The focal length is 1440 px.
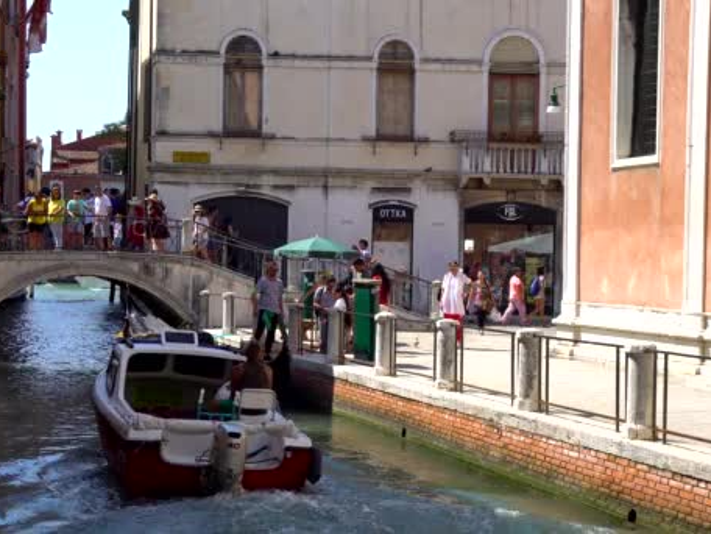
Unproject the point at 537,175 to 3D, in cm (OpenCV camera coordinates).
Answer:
(444, -223, 3536)

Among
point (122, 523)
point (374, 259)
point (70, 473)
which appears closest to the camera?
point (122, 523)

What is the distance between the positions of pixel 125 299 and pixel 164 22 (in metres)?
13.9

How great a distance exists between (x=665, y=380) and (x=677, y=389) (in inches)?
37.6

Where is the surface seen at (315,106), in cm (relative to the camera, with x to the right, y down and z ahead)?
(-97, -390, 3524)

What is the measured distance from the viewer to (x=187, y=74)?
3447 centimetres

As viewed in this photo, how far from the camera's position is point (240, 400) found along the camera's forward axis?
49.3 feet

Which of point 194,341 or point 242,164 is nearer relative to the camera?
point 194,341

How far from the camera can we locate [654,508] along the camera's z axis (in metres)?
12.6

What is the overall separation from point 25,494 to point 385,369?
6148mm

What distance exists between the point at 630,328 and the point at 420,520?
745 centimetres

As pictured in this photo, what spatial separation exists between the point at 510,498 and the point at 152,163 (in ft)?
71.4

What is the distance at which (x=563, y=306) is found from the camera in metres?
22.0

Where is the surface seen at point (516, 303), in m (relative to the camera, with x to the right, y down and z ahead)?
(3.55, 0.81, 31.83)

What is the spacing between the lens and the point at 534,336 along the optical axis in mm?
15494

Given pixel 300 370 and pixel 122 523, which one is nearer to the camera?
pixel 122 523

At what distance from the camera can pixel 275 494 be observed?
1395 cm

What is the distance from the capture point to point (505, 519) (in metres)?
13.5

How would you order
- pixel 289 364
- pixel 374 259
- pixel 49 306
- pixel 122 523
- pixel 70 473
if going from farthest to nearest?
pixel 49 306 → pixel 374 259 → pixel 289 364 → pixel 70 473 → pixel 122 523

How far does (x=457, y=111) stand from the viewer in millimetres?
35671

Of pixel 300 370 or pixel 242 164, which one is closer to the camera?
pixel 300 370

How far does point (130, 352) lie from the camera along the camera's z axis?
55.2 ft

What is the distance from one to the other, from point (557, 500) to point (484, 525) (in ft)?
3.82
